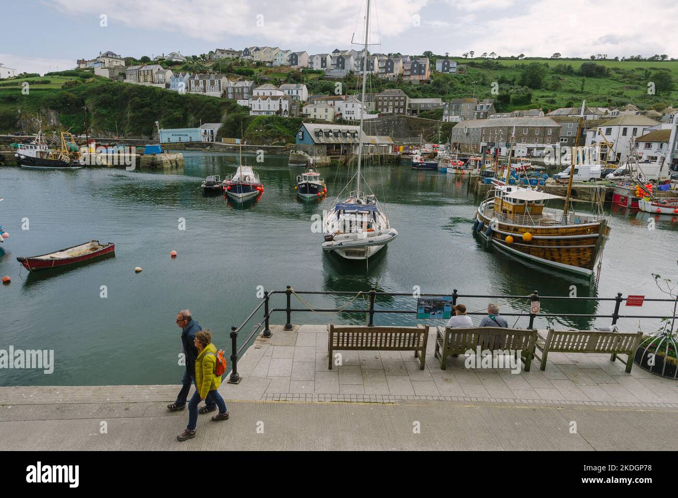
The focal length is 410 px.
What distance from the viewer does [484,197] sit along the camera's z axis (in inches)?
2157

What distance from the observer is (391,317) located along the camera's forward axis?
1645 cm

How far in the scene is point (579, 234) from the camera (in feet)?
74.2

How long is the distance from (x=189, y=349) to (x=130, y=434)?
132cm

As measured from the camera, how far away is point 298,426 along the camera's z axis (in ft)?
19.1

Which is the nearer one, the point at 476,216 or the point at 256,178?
the point at 476,216

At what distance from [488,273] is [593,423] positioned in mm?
18467

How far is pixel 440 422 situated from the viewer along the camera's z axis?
237 inches

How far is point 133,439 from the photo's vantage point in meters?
5.50

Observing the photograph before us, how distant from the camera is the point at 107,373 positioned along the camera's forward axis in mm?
11938

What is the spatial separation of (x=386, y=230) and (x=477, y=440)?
18.0 meters

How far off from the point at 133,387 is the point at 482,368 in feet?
20.6

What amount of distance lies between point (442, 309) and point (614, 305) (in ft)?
49.6

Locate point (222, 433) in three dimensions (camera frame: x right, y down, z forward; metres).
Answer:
(-1.60, 2.54, 5.64)

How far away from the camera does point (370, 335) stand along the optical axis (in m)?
7.64

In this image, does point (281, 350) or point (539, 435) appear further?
point (281, 350)

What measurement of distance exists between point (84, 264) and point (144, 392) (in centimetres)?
1888

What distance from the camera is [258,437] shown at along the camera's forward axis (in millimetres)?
5531

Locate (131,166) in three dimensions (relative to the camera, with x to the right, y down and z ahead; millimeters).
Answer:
(-40635, -16152, 79938)

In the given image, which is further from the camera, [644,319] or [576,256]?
[576,256]

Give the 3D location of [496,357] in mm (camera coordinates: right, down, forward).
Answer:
(2959, 2044, 7648)
